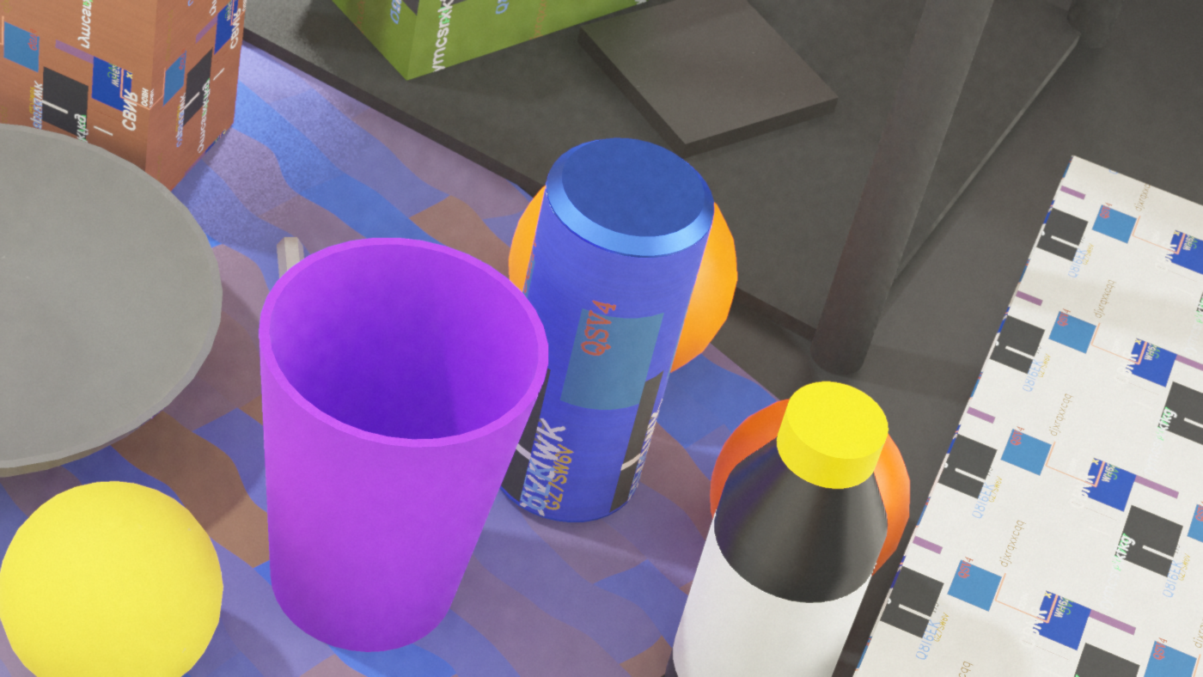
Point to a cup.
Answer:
(391, 374)

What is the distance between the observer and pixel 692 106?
101.8 cm

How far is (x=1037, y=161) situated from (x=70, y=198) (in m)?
0.396

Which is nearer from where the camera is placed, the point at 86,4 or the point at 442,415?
the point at 442,415

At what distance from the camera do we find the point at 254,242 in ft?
3.091

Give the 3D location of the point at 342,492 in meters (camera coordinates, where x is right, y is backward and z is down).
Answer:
(-0.076, -0.755, 0.045)

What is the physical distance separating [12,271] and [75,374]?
5.3 cm

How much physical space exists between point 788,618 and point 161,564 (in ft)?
0.611

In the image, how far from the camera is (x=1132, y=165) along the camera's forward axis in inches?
41.98

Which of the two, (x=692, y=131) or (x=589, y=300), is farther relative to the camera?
(x=692, y=131)

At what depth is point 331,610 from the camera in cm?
80.5

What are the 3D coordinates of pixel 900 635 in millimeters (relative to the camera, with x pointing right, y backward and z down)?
(92, -796, 92)

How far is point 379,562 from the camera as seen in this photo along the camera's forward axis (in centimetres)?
78.0

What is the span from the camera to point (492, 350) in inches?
31.48

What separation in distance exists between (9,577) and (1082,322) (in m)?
0.385

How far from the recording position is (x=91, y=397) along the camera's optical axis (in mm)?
870

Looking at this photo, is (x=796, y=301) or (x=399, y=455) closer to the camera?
(x=399, y=455)

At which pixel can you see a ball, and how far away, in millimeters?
[110, 585], 746 millimeters

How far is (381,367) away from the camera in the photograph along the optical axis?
2.692 ft
